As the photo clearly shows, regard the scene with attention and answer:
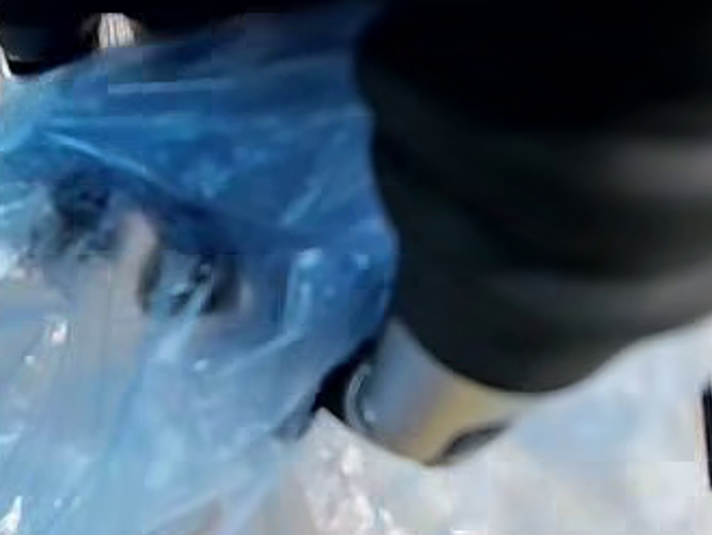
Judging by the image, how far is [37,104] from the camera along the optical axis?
0.367ft

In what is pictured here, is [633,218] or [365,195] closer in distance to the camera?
[633,218]

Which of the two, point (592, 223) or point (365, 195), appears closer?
point (592, 223)

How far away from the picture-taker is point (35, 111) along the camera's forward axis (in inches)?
4.41

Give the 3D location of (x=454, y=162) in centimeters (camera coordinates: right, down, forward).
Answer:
(0.8, -0.9, 5.8)

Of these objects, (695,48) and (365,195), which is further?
(365,195)

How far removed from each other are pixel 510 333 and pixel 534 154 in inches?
0.95

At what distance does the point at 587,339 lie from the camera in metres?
0.069

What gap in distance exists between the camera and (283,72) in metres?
0.100

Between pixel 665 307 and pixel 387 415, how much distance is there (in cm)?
4.8

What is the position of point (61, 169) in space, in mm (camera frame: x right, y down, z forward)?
(-54, -18, 120)

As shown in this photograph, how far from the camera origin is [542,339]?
71mm

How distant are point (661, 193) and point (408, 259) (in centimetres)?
2.4

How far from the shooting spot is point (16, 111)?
0.364 ft

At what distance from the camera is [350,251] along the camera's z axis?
0.113 meters

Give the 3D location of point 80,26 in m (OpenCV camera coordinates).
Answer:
(-0.043, -0.038, 0.106)

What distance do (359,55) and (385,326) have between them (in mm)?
40

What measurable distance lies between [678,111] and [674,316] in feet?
0.071

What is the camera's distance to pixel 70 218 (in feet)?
0.411

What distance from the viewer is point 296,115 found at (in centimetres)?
10.3
